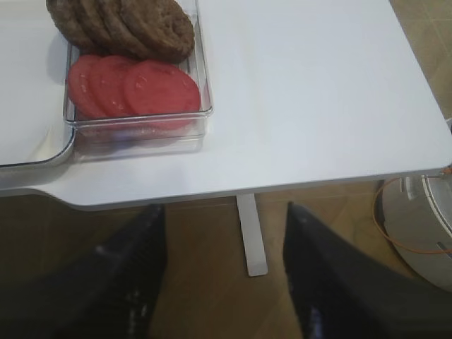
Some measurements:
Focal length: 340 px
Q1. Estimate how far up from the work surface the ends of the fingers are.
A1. Roughly 0.197 metres.

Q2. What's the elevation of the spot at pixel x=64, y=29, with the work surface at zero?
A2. Roughly 0.066 metres.

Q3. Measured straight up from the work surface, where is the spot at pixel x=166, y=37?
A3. Roughly 0.043 metres.

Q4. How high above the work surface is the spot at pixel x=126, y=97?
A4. Roughly 0.044 metres.

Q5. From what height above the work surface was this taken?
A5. Roughly 0.319 metres.

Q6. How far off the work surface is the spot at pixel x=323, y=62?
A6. Roughly 0.000 metres.

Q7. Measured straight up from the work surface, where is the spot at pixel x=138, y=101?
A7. Roughly 0.040 metres.

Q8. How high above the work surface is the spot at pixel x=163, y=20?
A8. Roughly 0.040 metres.

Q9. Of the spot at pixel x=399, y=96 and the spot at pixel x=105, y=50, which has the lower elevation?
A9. The spot at pixel x=399, y=96.

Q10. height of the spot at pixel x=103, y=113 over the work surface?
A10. Roughly 0.045 metres.

